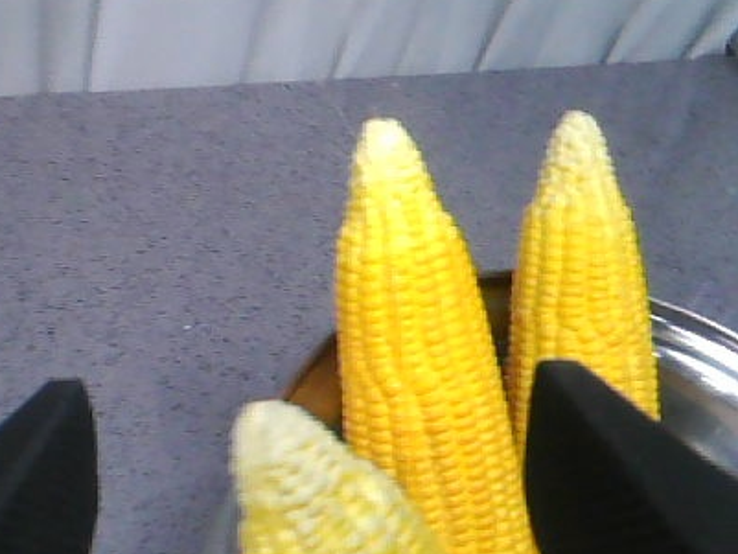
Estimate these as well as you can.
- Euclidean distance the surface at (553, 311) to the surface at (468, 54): 44.9 cm
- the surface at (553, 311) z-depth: 30.3 cm
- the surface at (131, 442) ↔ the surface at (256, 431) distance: 24.3 cm
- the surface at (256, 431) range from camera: 18.2 cm
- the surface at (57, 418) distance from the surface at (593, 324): 22.4 cm
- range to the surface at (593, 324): 29.9 cm
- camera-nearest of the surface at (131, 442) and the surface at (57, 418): The surface at (57, 418)
